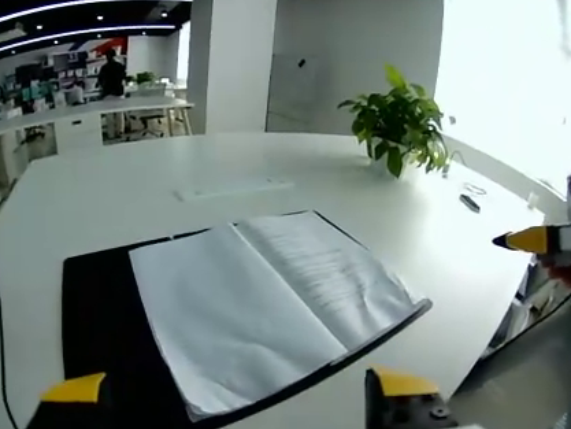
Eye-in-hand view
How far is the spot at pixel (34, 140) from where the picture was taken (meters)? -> 3.568 m.
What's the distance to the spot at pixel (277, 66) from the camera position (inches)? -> 137.0 in.
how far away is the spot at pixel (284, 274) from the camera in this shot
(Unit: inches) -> 15.6 in.
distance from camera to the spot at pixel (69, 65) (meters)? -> 3.269 m.
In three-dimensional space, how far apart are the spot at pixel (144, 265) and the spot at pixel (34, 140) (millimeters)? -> 5446 mm.
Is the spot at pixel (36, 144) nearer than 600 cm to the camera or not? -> Yes.
